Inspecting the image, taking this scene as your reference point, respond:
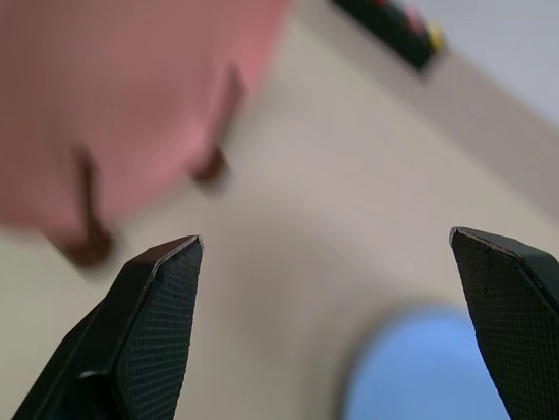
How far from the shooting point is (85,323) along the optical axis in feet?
0.216

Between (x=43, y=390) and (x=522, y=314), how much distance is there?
7.8 centimetres

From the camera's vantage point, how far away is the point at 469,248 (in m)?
0.094

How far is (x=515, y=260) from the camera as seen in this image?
2.91 inches

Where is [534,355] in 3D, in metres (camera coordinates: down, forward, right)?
(0.025, 0.066, 0.044)

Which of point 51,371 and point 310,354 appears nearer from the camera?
point 51,371

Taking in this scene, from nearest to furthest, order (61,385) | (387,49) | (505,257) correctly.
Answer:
(61,385) < (505,257) < (387,49)

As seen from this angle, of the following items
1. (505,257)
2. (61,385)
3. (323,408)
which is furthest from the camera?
(323,408)

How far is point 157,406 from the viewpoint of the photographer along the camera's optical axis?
7.0 cm

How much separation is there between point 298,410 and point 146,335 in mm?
190

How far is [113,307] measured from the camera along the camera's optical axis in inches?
2.66

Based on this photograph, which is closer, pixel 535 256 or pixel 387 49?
pixel 535 256

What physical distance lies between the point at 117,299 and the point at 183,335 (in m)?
0.022

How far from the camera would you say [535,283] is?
68mm

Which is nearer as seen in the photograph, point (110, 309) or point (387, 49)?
point (110, 309)

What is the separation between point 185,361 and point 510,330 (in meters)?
0.066

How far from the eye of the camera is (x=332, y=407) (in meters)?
0.235

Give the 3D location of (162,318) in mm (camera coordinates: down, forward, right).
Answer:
(20, 74, -22)

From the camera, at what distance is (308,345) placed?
24.9cm

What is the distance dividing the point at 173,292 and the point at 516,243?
73mm

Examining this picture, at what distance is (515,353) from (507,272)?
1.5 cm

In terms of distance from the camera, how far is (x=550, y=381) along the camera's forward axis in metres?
0.063

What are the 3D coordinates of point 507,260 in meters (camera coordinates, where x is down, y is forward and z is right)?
(0.010, 0.076, 0.044)
